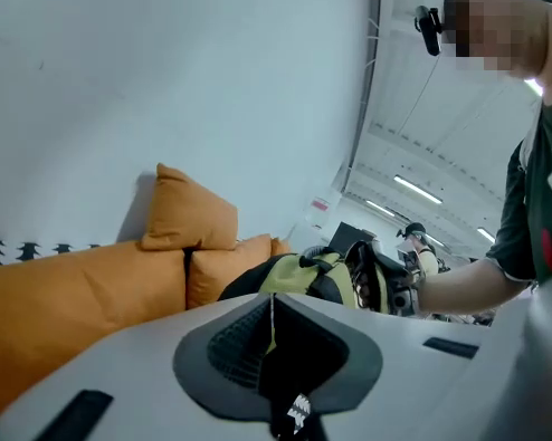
The estimated depth of the surface at (x=221, y=260) from the camera is 42.0 centimetres.
In terms of distance to the camera, between the surface at (x=202, y=203) and the surface at (x=427, y=179) the larger belongs to the surface at (x=427, y=179).
From the camera's viewpoint, the closer of the surface at (x=228, y=187) and the surface at (x=402, y=128) is the surface at (x=228, y=187).
Relative to the camera, the surface at (x=287, y=114) sits at a depth of 67.6 centimetres.
The surface at (x=247, y=112) appears at a camera distance of 47.0 centimetres.
The surface at (x=427, y=179) and the surface at (x=287, y=114) are 367.8 centimetres apart.
From the surface at (x=221, y=260) to the surface at (x=247, y=112) it is 45.3 centimetres.
